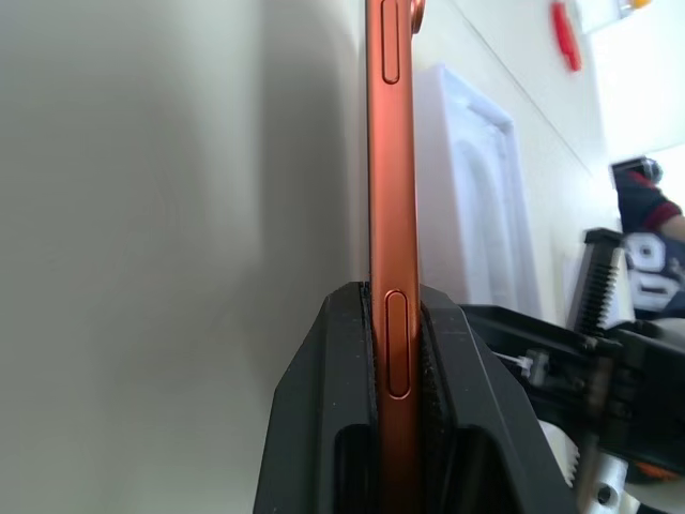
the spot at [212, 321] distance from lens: 109 mm
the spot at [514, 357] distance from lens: 140 mm
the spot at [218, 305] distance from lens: 111 mm
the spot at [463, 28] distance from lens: 273 mm
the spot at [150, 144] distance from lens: 104 mm
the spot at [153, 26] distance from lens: 110 mm
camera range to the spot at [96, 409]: 88 mm
